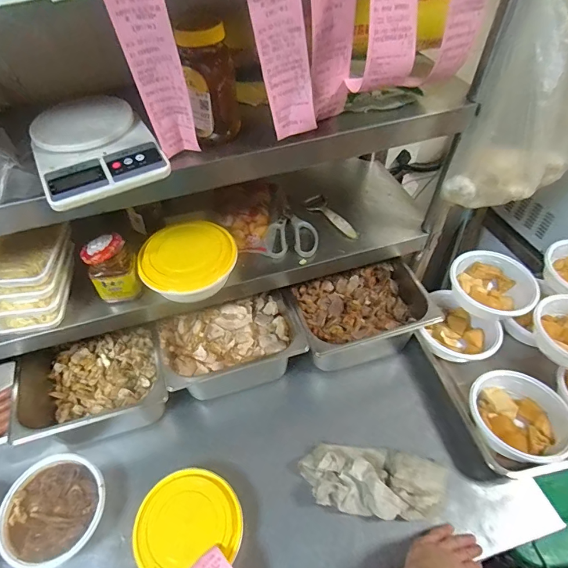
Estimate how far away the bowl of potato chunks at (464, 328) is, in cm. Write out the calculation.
Endpoints: (419, 331), (503, 331)
Real size ≈ 17.9 cm
Size in pixels = 503 - 419 = 84 px
Focal length ≈ 400 px
Depth = focal length * real size / size in pixels = 400 * 17.9 / 84 = 85.2 cm
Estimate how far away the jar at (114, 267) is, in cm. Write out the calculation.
Endpoints: (99, 235), (128, 300)
Real size ≈ 11.9 cm
Size in pixels = sqrt((128 - 99)^2 + (300 - 235)^2) = 71 px
Depth = focal length * real size / size in pixels = 400 * 11.9 / 71 = 67.0 cm
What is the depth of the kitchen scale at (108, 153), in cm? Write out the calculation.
Endpoints: (38, 176), (155, 138)
Real size ≈ 16.2 cm
Size in pixels = sqrt((155 - 38)^2 + (176 - 138)^2) = 123 px
Depth = focal length * real size / size in pixels = 400 * 16.2 / 123 = 52.7 cm
